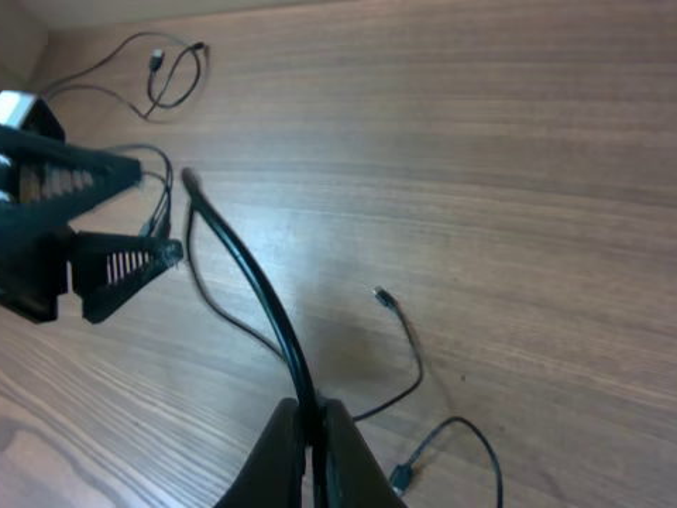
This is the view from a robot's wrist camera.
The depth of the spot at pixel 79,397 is 52.0 cm.
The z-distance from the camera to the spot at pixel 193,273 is 51.5 cm.
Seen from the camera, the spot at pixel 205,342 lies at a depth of 48.0 cm.
